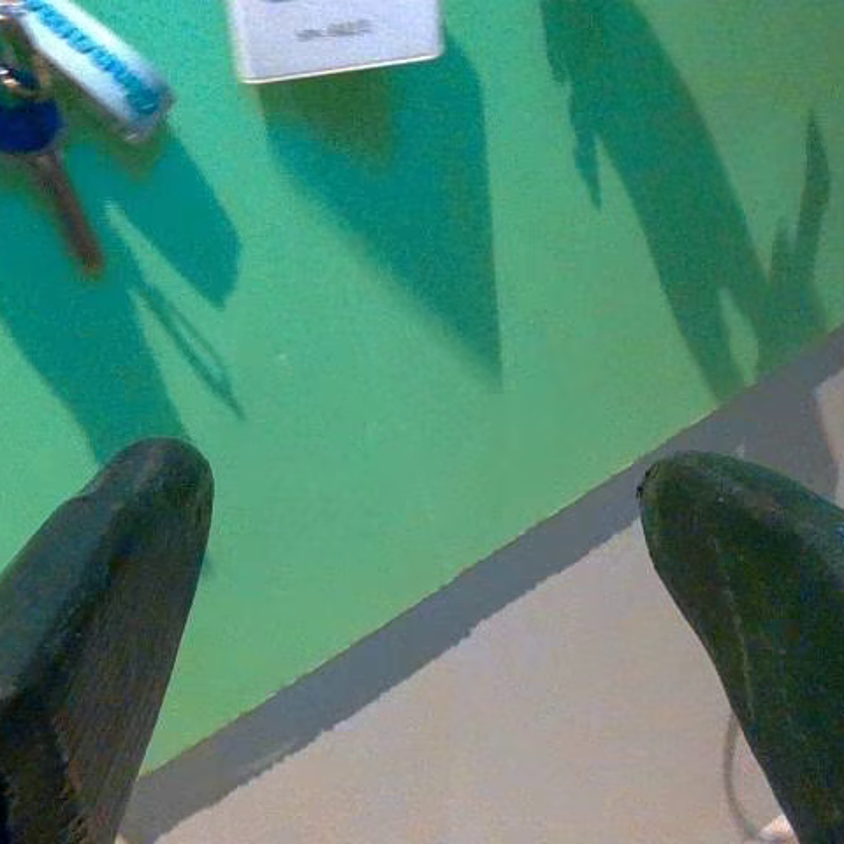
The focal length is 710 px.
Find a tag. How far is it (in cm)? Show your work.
Pixel: (285, 39)
Opposite edges: (232, 41), (442, 41)
Apparent size = 442 - 232 = 210 px
True size: about 5.2 cm
Distance = focal length * true size / apparent size = 710 * 5.2 / 210 = 17.6 cm
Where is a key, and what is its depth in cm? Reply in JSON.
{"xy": [20, 127], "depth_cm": 15.4}
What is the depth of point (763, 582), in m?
0.08
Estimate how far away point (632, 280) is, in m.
0.28
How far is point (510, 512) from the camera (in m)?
0.30
